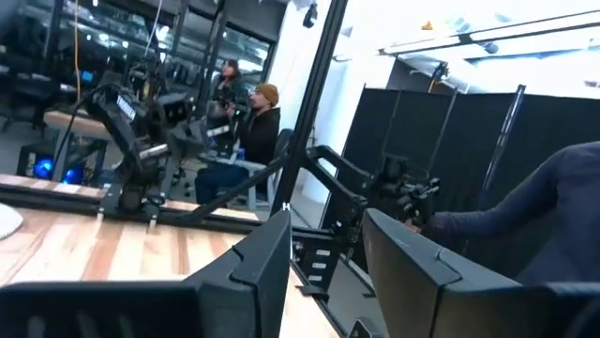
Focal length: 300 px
Question: What's the depth to the spot at pixel <52, 94>?
Answer: Estimated at 3.43 m.

Question: At what distance from the camera does the spot at pixel <59, 201> appear?
Answer: It's about 0.64 m away.

Question: Tell me if the spot at pixel <82, 263> is farther away than the spot at pixel <128, 36>.
Answer: no

